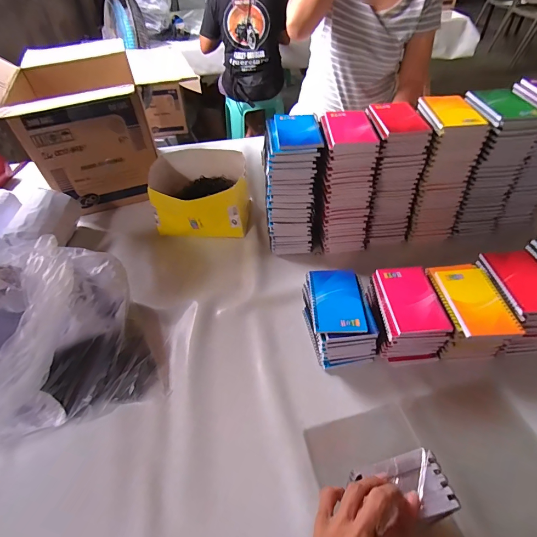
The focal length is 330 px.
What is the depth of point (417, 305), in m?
0.548
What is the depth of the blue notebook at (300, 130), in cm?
63.7
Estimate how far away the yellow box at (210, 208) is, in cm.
81.8
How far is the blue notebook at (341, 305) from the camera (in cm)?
56.7
